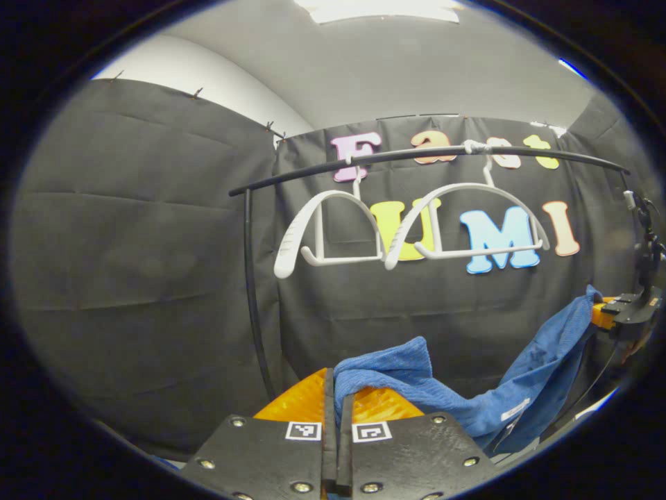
(1) closest to cam between point (327, 326) and the black rail near (420, 153)?
Solution: black rail near (420, 153)
(2) what's the real distance the black rail near (420, 153) to point (374, 100)
Measure in m. Roughly is fine. Number only.
Solution: 2.62
(3) State how much farther from the camera point (389, 126) is than point (395, 405). Measure in m. Roughly is fine. Number only.
Solution: 0.98
(4) What is the distance between point (306, 342) and point (361, 169), measured point to point (m)? Roughly is fine. Number only.
Solution: 1.00
(5) Camera-to-point (306, 342) range (m)? Roughly is fine. Number only.
Solution: 0.93
(6) What's the depth of point (307, 146) in this frame (m)? Roughly is fine. Number only.
Solution: 1.20
(7) What's the camera depth reading for point (374, 100) (m)? Roughly is fine. Number only.
Solution: 2.08
(8) Camera-to-point (361, 169) range (m)? Roughly is fine. Number only.
Solution: 1.07
